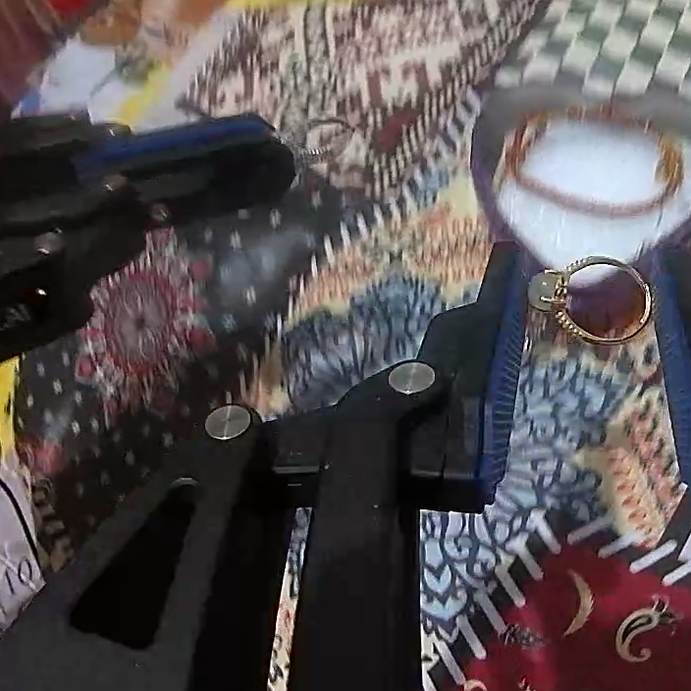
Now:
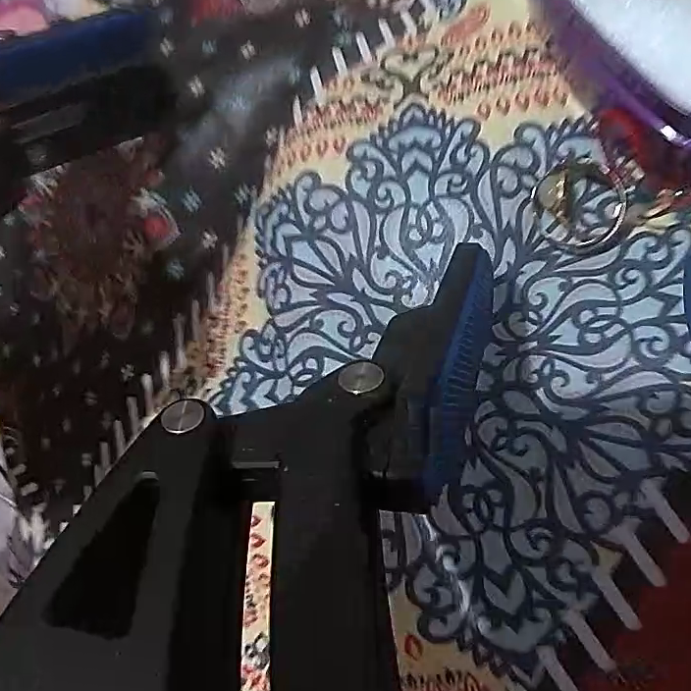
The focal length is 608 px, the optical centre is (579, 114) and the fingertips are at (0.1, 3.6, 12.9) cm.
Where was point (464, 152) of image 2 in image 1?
[429, 305]
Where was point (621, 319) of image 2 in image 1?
[525, 414]
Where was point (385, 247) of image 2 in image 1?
[373, 361]
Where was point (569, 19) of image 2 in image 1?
[498, 219]
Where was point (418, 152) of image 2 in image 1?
[398, 302]
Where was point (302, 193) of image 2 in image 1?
[318, 322]
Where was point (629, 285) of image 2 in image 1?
[533, 393]
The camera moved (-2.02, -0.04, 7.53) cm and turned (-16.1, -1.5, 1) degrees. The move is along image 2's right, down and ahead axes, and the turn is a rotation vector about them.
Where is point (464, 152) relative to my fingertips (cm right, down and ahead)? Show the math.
In image 1: (429, 305)
Lens distortion: too large to triangulate
Depth: about 15.1 cm
Right of the camera = (x - centre x) * depth / focal length = (464 - 579) * 15.1 / 608 = -2.9 cm
Down from the camera = (y - centre y) * depth / focal length = (152 - 114) * 15.1 / 608 = 0.9 cm
From the fingertips = (right, down, depth) - fingertips = (-2.9, 0.9, 15.1) - (0.1, 3.6, 12.9) = (-3.0, -2.7, 2.2) cm
If I closed now, would that point be between the fingertips? no
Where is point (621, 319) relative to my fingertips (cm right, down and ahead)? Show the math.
In image 1: (525, 414)
Lens distortion: too large to triangulate
Depth: about 12.6 cm
Right of the camera: about 0.9 cm
Down from the camera: about 4.4 cm
From the fingertips = (right, down, depth) - fingertips = (0.9, 4.4, 12.6) - (0.1, 3.6, 12.9) = (0.8, 0.8, -0.3) cm
If I closed now, would that point be between the fingertips? yes
